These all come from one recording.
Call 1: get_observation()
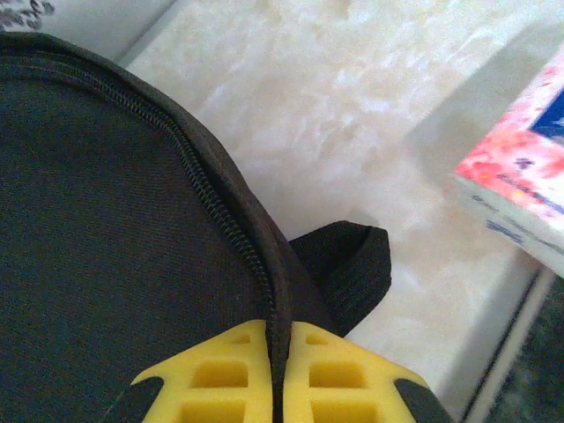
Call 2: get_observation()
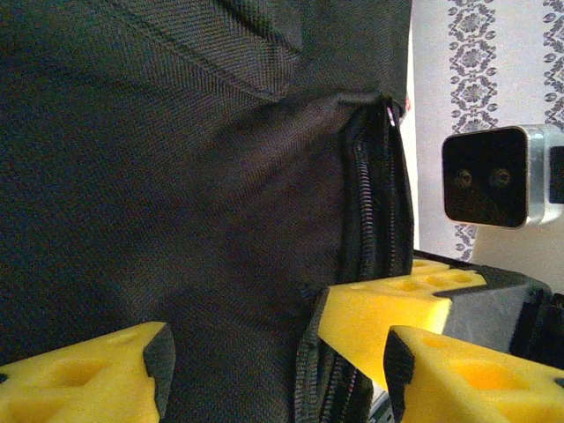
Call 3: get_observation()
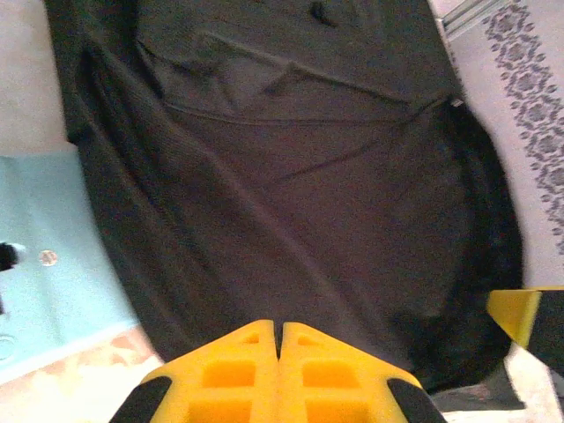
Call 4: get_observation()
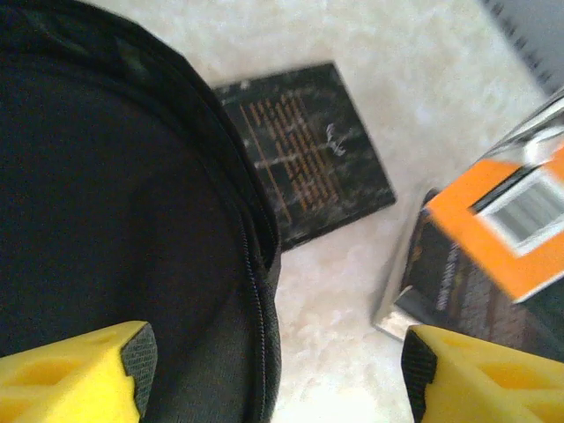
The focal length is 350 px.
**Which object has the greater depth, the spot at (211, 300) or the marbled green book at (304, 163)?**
The marbled green book at (304, 163)

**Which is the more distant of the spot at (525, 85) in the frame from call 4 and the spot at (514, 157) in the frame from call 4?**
The spot at (525, 85) in the frame from call 4

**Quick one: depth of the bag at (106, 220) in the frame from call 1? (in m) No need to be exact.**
About 0.16 metres

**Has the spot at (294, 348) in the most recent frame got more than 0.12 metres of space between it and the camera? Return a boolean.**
True

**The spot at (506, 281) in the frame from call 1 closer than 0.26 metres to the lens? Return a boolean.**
True

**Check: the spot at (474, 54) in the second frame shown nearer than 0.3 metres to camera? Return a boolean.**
False

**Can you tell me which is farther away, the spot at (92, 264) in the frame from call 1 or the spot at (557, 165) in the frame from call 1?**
The spot at (92, 264) in the frame from call 1

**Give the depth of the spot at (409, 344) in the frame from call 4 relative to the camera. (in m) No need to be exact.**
About 0.09 metres

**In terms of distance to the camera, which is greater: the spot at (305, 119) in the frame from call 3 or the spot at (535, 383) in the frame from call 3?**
The spot at (535, 383) in the frame from call 3

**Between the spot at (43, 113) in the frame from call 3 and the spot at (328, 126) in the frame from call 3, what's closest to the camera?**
The spot at (43, 113) in the frame from call 3

